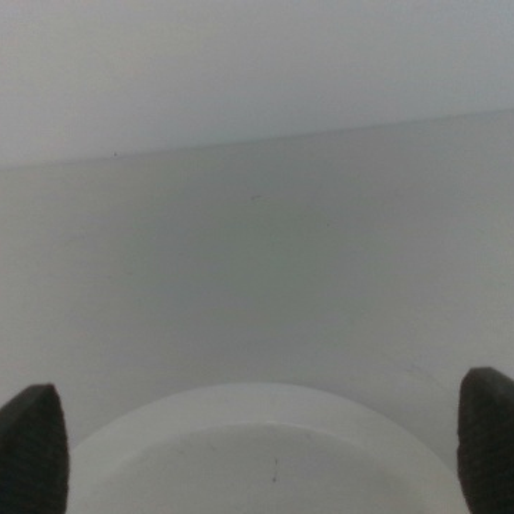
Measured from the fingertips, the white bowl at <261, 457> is 19.7 centimeters away.
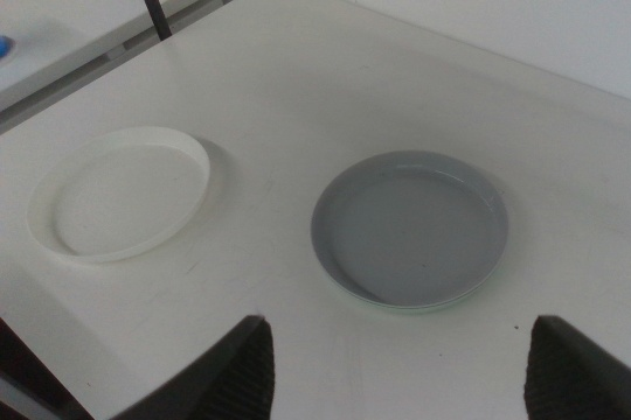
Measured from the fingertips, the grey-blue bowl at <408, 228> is 39.4 centimeters away.
